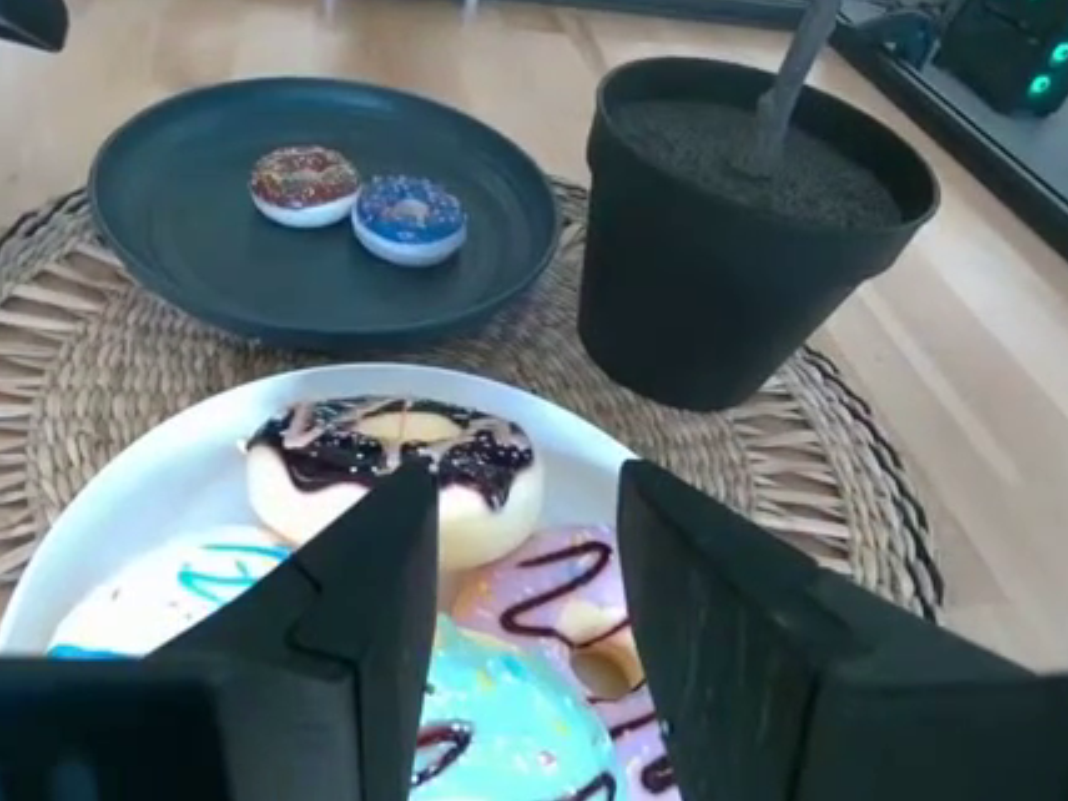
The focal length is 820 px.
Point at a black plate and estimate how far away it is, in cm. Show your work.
Pixel: (293, 288)
Opposite edges: (92, 193), (554, 235)
Size in the image = sqrt((554 - 92)^2 + (235 - 193)^2) = 464 px
True size: about 18.7 cm
Depth = focal length * true size / size in the image = 820 * 18.7 / 464 = 33.0 cm
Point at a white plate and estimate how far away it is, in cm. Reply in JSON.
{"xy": [165, 490], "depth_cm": 23.9}
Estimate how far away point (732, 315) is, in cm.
28.0
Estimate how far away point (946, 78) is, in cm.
324.8
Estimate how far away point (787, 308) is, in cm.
27.5
